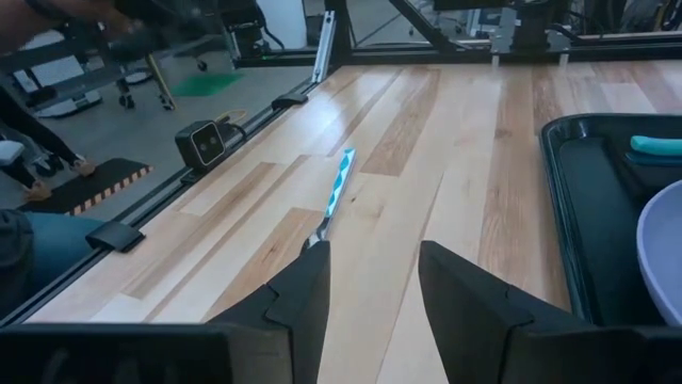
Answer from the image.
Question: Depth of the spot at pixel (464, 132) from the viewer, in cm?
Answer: 43.7 centimetres

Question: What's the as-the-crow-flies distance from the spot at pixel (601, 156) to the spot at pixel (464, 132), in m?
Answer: 0.146 metres

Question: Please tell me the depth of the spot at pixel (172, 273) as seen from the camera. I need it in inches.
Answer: 11.5 inches

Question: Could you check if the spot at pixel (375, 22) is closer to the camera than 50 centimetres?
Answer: no

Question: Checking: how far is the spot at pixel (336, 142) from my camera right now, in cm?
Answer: 45.8 centimetres

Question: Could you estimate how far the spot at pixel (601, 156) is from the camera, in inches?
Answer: 13.9 inches

